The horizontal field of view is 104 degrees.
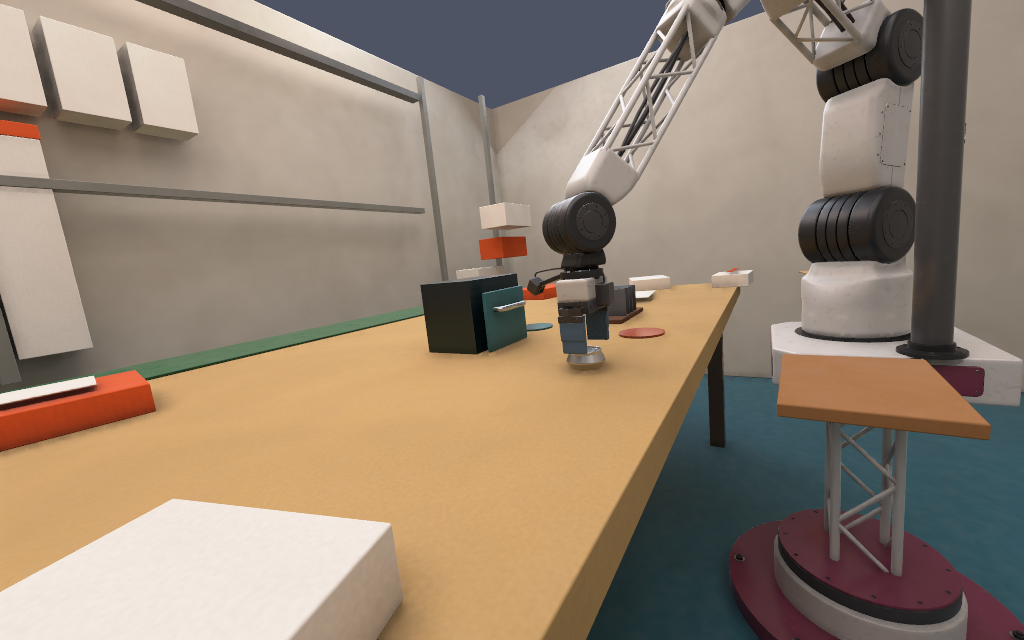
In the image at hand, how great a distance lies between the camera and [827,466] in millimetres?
1009

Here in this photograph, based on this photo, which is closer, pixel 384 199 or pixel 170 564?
pixel 170 564

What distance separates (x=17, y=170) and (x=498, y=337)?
1458mm

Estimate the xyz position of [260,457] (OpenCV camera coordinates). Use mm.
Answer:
(-286, 156, 456)

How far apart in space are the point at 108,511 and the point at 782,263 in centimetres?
298.5

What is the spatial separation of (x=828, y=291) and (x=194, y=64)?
7.516ft

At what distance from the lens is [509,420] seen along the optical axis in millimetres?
487

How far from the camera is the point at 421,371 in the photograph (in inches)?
30.34

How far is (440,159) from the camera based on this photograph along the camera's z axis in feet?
9.225

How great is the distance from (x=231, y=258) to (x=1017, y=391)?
2.294 m

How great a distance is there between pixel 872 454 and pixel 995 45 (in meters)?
2.030

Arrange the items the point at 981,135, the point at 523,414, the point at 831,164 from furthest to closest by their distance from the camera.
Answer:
1. the point at 981,135
2. the point at 831,164
3. the point at 523,414

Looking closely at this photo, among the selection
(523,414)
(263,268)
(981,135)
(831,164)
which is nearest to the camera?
(523,414)

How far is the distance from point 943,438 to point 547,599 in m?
2.367

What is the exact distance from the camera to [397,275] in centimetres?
247.3

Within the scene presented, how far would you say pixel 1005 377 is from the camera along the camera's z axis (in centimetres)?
64.3

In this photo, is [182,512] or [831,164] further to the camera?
[831,164]

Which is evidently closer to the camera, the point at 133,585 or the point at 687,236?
the point at 133,585

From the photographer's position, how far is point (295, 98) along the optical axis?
6.388 feet

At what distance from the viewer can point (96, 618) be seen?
182 millimetres

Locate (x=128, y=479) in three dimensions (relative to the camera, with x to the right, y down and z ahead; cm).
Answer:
(-41.6, 17.3, 43.5)

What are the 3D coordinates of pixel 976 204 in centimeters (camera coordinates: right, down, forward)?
(233.1, -58.0, 201.6)

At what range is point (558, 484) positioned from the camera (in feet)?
1.114
